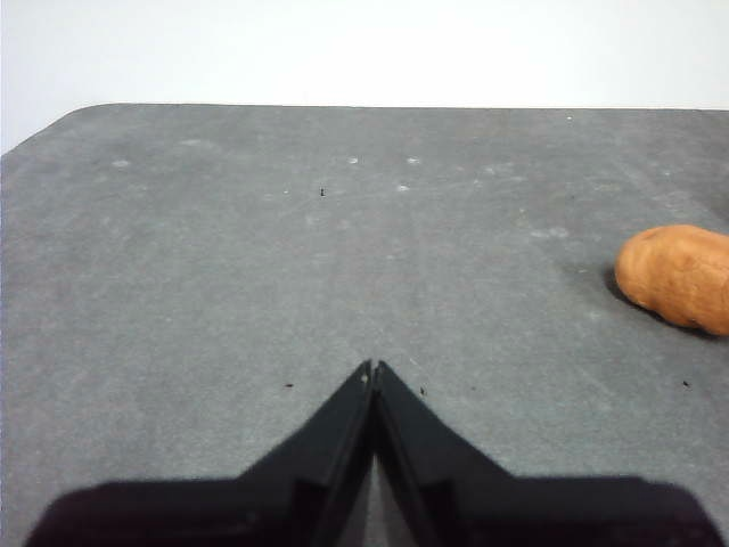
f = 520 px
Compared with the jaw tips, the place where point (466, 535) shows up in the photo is lower.
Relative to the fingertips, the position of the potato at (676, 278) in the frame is higher.
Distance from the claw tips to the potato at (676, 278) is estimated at 9.9 inches.
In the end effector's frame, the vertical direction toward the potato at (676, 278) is down.
